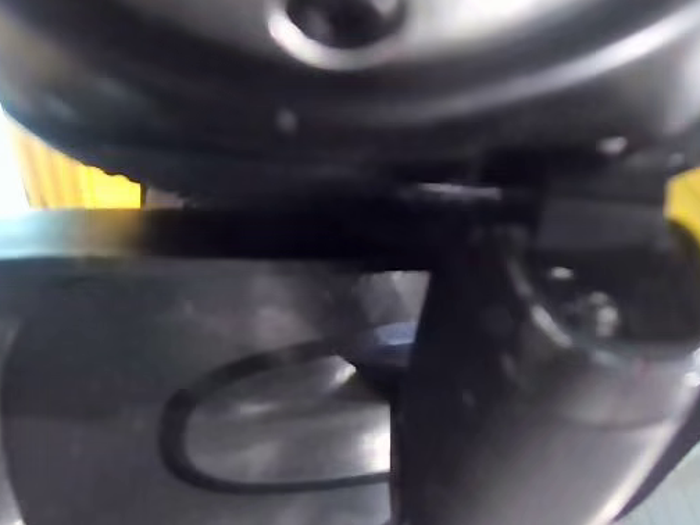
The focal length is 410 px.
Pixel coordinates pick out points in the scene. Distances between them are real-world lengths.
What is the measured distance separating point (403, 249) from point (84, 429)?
0.274 ft

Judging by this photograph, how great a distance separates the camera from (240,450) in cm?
9.8

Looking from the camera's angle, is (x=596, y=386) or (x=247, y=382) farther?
(x=247, y=382)

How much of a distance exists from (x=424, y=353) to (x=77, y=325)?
0.067m

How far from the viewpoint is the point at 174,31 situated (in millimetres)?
44

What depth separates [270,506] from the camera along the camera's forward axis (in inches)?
4.33

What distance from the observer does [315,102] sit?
0.047 meters

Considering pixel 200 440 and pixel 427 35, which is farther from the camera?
pixel 200 440

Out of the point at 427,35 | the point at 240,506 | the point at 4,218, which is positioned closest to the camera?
the point at 427,35

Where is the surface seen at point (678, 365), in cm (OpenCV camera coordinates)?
(3.6, 1.1, 4.4)

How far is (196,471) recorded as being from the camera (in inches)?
3.91

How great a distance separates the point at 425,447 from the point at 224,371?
0.149 ft

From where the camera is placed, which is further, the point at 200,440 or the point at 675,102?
the point at 200,440

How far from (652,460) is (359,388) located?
5.7 centimetres

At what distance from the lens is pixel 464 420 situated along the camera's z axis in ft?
0.194

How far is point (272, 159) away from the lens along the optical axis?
0.173ft

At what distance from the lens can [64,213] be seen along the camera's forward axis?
0.079 meters

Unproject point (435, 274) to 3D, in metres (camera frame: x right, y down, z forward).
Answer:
(0.013, 0.002, 0.063)

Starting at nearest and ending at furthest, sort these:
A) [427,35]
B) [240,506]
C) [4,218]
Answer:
[427,35] → [4,218] → [240,506]

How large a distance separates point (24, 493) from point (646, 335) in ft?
0.456

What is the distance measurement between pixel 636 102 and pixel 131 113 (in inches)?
2.26

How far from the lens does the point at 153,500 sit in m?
0.103

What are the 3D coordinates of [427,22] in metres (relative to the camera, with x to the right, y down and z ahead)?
(0.008, -0.024, 0.044)
